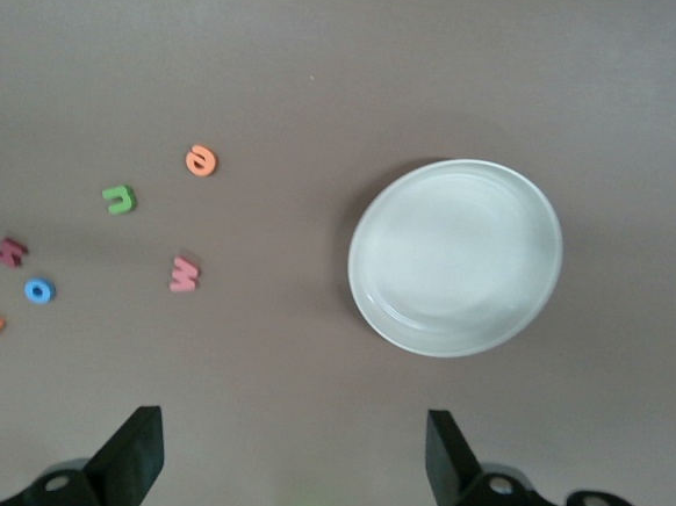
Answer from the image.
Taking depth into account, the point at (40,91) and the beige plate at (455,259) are 40.6 centimetres apart.
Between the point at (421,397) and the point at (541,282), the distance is 18.2 centimetres.
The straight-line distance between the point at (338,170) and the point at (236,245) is 12.3 centimetres.
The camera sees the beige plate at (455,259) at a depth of 44.2 centimetres.
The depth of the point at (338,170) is 41.3 centimetres.
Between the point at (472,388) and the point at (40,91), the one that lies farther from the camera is the point at (472,388).
